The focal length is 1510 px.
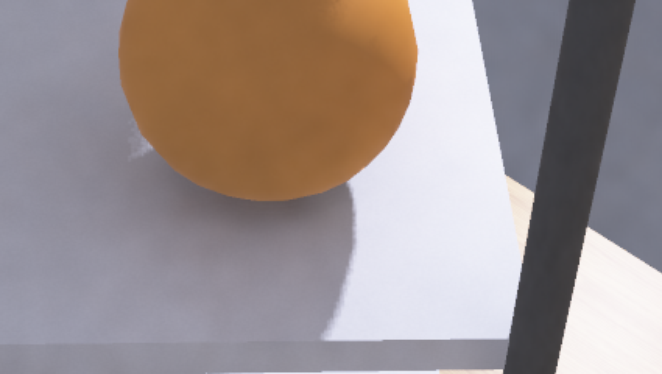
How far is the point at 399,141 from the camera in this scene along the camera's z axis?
441 millimetres

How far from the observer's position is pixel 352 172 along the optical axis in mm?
399

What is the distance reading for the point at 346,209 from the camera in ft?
1.373

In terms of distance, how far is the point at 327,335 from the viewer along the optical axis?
0.384 meters

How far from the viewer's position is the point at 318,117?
0.376 metres

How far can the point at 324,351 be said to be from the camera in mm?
386

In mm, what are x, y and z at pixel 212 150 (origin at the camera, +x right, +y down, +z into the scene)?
(-30, -9, 381)

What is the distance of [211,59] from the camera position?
0.371 meters

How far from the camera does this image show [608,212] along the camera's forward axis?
1.354 m

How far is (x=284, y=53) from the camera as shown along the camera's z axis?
1.211 feet
